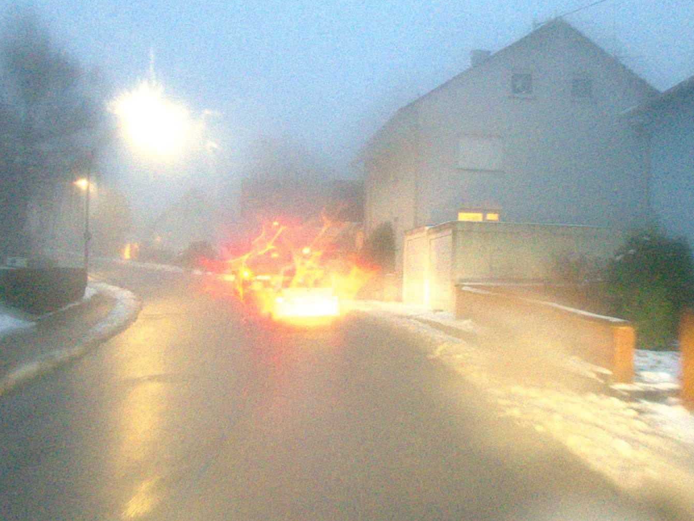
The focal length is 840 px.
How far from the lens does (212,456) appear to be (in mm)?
6876

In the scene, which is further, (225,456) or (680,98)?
(680,98)

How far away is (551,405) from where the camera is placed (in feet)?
28.7

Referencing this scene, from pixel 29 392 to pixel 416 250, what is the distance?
733 inches

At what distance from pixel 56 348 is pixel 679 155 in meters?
16.4

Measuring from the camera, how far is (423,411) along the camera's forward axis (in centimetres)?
875

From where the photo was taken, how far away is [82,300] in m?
27.9

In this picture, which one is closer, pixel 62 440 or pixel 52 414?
pixel 62 440

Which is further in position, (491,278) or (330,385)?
(491,278)

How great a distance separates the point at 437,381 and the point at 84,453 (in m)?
5.08

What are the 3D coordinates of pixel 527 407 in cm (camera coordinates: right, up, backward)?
(187, -145, -859)

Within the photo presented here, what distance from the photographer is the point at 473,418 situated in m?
8.26

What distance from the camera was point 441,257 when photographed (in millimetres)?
24610

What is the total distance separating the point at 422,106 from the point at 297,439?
25.4 metres

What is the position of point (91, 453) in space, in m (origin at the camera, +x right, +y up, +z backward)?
(-2.05, -1.48, -6.89)

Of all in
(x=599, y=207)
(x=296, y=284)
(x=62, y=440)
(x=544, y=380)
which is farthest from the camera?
(x=599, y=207)

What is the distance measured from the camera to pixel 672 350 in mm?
15367

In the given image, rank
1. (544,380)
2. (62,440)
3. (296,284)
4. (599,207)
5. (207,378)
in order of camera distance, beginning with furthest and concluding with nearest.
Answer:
(599,207) > (296,284) > (207,378) > (544,380) > (62,440)

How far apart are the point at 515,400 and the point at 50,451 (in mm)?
4740

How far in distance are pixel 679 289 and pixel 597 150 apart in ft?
59.1

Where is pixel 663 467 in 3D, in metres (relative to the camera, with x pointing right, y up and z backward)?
(2.26, -1.41, -5.86)

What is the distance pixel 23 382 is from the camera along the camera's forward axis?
1067cm

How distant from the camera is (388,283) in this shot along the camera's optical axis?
28.7m
